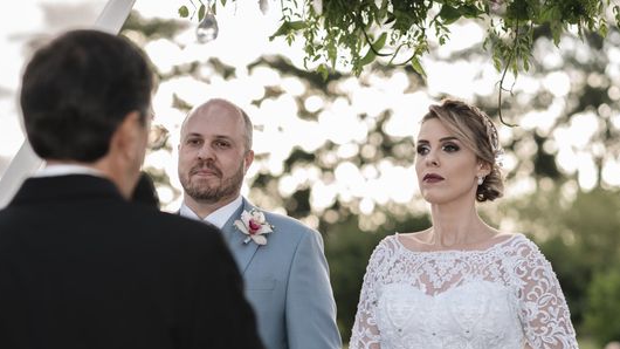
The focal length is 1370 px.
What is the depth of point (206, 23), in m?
4.62
